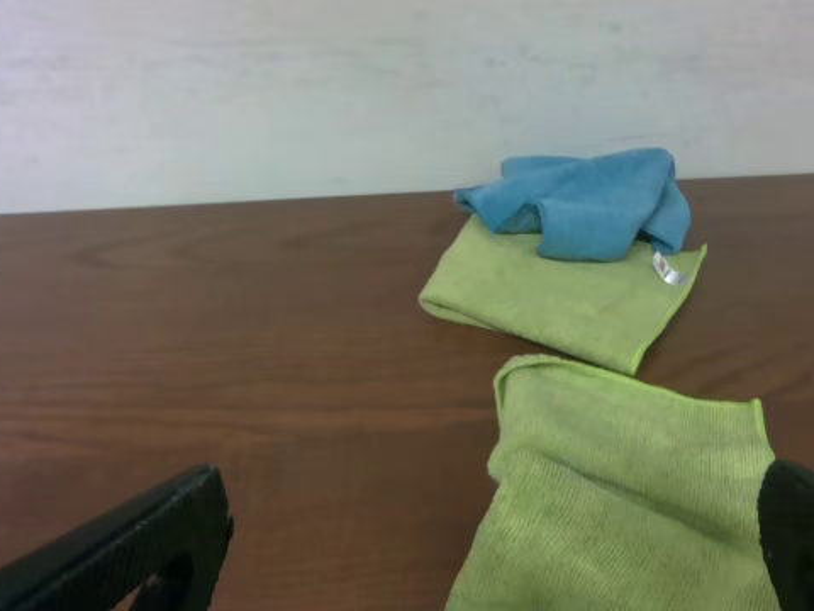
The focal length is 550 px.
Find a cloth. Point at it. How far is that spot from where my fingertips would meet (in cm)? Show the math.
Where the fingertips would meet: pixel (483, 505), depth ≈ 9.5 cm
Cloth: pixel (589, 202), depth ≈ 45.9 cm
Forward = object depth - fingertip depth = 45.9 - 9.5 = 36.4 cm
Right of the fingertips ≈ 8.7 cm
Down from the fingertips ≈ -11.8 cm
Total distance = √(forward² + right² + down²) = √(36.4² + 8.7² + (-11.8)²) = 39.2 cm
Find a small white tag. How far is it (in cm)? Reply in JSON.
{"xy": [672, 277], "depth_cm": 44.1}
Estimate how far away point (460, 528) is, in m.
0.273
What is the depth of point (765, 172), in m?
0.637
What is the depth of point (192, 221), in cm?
56.0
